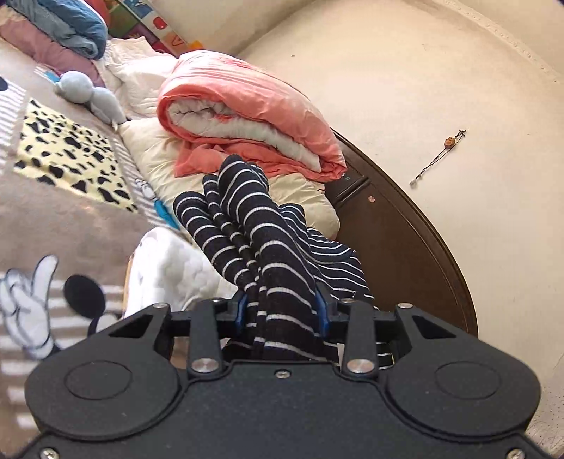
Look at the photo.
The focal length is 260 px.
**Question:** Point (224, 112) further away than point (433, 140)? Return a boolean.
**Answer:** false

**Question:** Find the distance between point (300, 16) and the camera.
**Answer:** 136.4 centimeters

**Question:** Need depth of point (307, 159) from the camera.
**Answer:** 75.8 centimeters

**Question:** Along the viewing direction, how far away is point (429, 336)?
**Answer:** 7.5 centimeters

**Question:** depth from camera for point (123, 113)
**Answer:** 63.8 centimeters

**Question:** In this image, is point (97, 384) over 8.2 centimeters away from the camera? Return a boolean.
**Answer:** false

